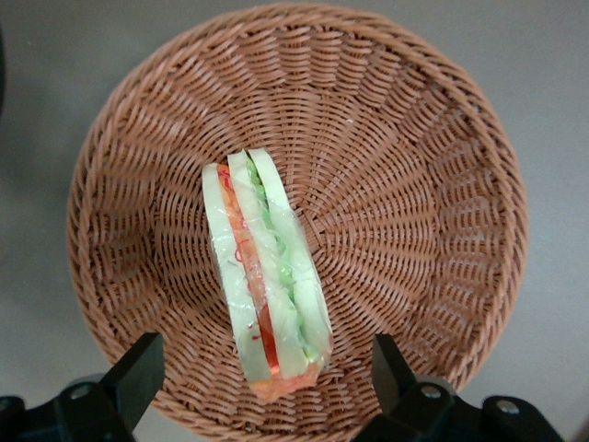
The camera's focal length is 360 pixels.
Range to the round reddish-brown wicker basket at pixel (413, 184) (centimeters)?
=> 26.2 cm
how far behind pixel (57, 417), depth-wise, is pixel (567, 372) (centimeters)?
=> 20.2 cm
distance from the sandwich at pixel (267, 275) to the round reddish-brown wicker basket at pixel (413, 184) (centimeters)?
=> 13.8 cm
